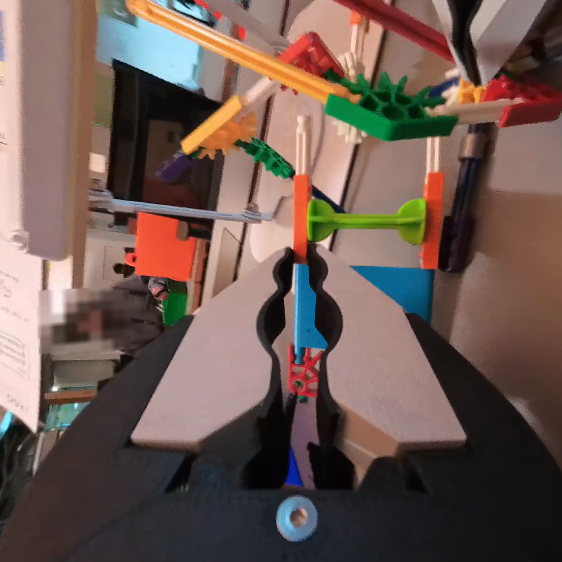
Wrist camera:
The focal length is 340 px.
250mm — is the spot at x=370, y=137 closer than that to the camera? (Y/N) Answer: Y
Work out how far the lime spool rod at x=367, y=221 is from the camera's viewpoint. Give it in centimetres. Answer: About 13.7cm from the camera.
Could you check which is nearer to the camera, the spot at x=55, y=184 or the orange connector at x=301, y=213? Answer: Closer: the orange connector at x=301, y=213
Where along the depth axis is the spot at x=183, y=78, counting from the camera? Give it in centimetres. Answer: Around 490.5cm.
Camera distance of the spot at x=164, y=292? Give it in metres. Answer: Estimated at 1.977m.
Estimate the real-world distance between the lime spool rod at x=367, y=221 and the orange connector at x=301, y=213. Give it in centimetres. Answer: My estimate is 2.8cm.
